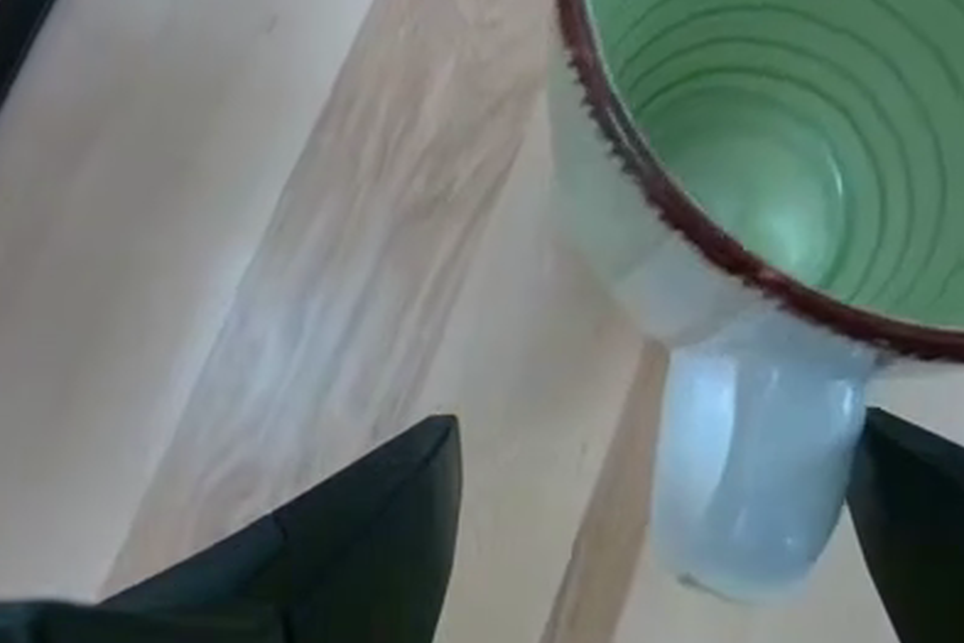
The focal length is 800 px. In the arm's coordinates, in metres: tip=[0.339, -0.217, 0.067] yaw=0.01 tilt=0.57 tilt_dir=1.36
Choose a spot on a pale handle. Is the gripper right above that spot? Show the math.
Pale handle: pixel (766, 455)
Going straight down, the gripper lands at: (575, 457)
Gap right in the image ≈ 0.013 m
Gap up in the image ≈ -0.002 m
Image right, in the arm's axes = (cos(yaw), sin(yaw)) = (cos(0.01), sin(0.01)) = (1.000, 0.010)
Image up, in the arm's axes = (-sin(yaw), cos(yaw)) = (-0.010, 1.000)
Move = gap right × image right + gap up × image up = 0.013 × (1.000, 0.010) + (-0.002) × (-0.010, 1.000) = (0.013, -0.002) m
New position = tip + move = (0.339, -0.217) + (0.013, -0.002) = (0.352, -0.219) m
Length of the move = √(0.013² + (-0.002)²) = 0.013 m
Lined up (within 0.02 m)? 0.013 < 0.02, so yes
